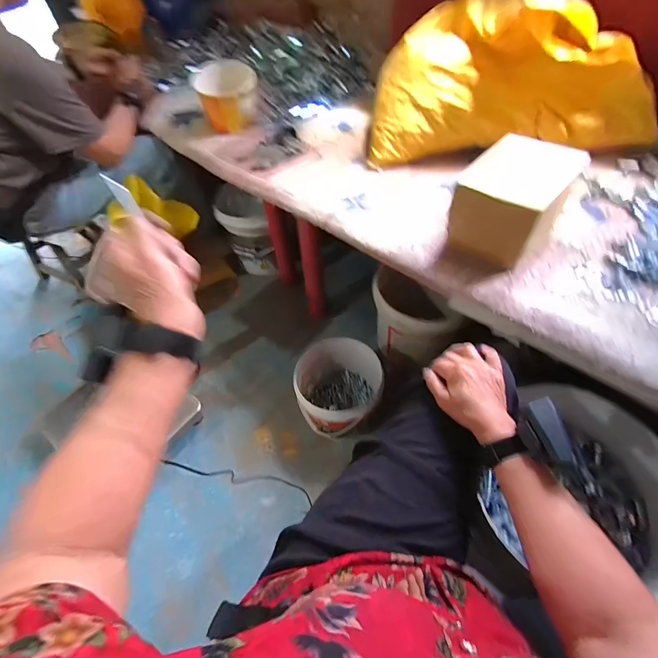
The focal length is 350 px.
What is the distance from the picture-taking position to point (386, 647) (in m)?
0.23

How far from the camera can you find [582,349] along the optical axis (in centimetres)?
48.3

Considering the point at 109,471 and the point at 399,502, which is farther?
the point at 399,502

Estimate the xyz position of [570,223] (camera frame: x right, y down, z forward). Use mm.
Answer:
(425, -186, 619)

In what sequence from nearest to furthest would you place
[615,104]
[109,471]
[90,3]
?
[109,471] < [615,104] < [90,3]

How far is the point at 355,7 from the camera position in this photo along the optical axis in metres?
1.01

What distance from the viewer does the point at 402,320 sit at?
0.89m

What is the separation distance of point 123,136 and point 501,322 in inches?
41.86

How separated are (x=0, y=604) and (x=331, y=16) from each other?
4.628ft

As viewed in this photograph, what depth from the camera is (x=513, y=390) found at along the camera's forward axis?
1.562 feet

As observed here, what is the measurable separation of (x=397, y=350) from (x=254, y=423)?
0.45 m

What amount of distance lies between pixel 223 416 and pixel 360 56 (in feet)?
3.72

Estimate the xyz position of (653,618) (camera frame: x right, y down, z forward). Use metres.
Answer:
(0.255, 0.228, 0.276)

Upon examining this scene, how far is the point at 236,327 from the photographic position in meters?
1.14

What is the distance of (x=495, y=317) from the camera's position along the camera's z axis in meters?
0.55

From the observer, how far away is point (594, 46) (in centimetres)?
62.4

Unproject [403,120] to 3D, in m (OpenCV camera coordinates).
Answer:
(0.156, -0.436, 0.735)

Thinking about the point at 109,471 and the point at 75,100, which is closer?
the point at 109,471

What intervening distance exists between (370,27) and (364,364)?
961 mm

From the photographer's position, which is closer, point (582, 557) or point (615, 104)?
point (582, 557)

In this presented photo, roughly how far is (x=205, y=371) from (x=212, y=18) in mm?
1251

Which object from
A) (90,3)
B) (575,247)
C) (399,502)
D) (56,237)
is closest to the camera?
(399,502)

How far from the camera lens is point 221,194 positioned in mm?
1145
